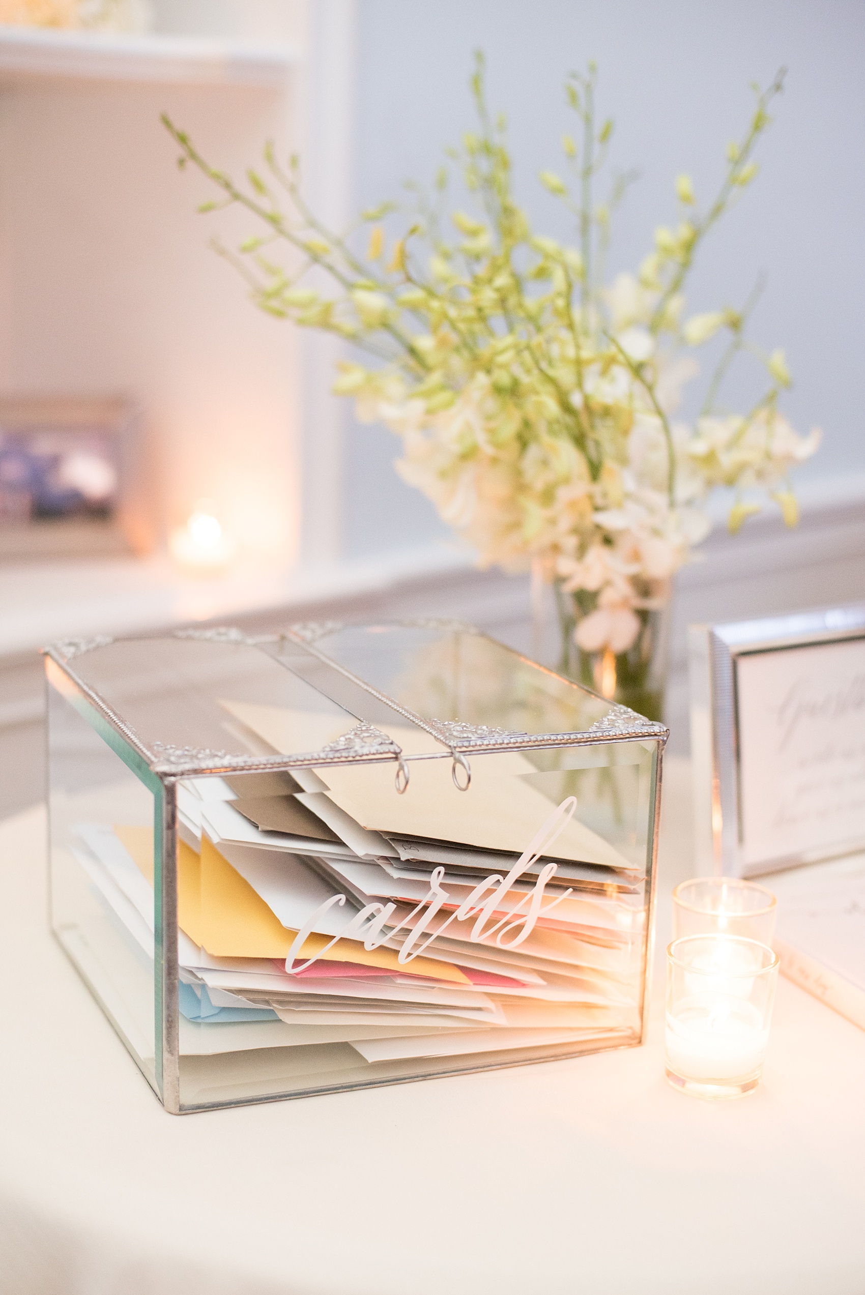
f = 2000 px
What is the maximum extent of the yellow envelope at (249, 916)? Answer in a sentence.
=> Measured along its longest side, the yellow envelope at (249, 916) is about 17.0 centimetres.
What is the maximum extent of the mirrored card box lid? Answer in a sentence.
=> Measured along its longest side, the mirrored card box lid is about 29.9 centimetres.
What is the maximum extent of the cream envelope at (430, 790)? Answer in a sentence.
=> Measured along its longest side, the cream envelope at (430, 790) is about 19.8 centimetres.
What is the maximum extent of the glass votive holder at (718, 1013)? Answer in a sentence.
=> Measured along its longest side, the glass votive holder at (718, 1013) is about 7.4 centimetres.
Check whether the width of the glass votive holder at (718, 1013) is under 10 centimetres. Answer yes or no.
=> yes
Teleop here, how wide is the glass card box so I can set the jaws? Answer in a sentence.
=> The span of the glass card box from edge to edge is 27.5 centimetres.
